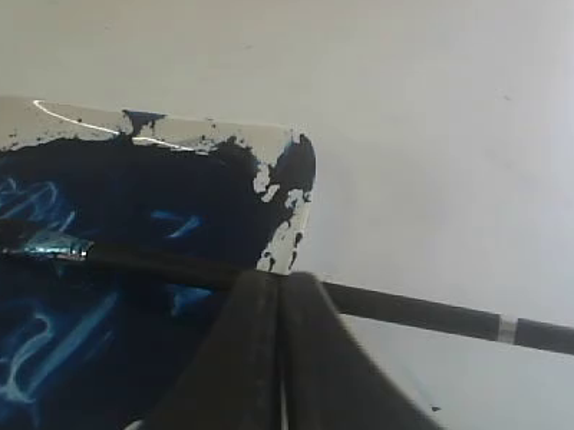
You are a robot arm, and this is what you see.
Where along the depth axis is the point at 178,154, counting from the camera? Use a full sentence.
The camera is separated from the point at 178,154 by 39.2 centimeters.

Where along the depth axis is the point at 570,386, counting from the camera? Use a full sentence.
The camera is separated from the point at 570,386 by 28.0 centimeters.

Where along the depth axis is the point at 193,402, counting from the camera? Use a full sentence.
The camera is separated from the point at 193,402 by 8.2 centimeters.

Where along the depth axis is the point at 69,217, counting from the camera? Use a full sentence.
The camera is separated from the point at 69,217 by 36.8 centimeters.

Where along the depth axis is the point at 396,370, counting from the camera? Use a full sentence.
The camera is separated from the point at 396,370 by 29.1 centimeters.

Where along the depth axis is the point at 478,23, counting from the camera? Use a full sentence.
The camera is separated from the point at 478,23 by 48.8 centimeters.

